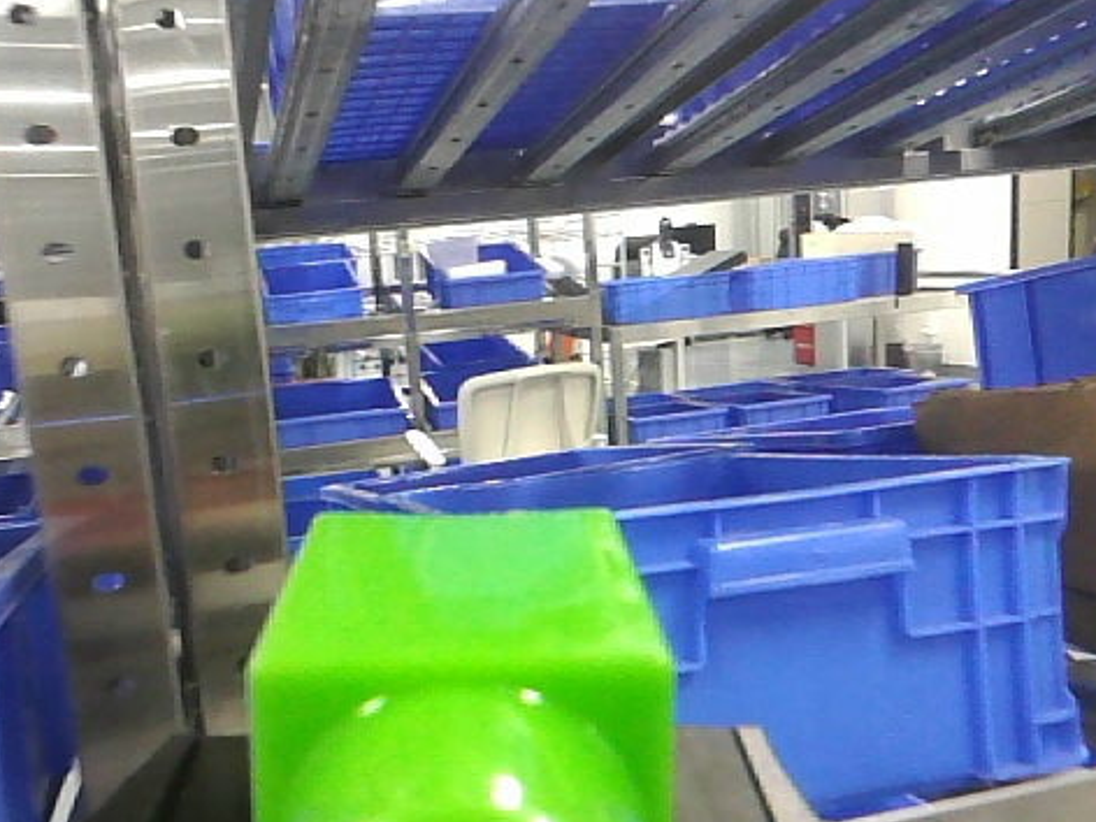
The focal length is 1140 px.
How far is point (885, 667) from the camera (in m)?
0.57
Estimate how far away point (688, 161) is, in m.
1.23
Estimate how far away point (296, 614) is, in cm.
9.4
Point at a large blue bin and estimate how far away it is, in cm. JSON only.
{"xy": [867, 588], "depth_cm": 56.6}
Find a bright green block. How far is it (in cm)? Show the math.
Pixel: (453, 649)
Endpoints: (251, 798), (672, 798)
Size in pixels = 672 - 251 = 421 px
Physical size ≈ 3.1 cm
Distance from the camera = focal length × physical size / size in pixels = 1140 × 3.1 / 421 = 8.4 cm
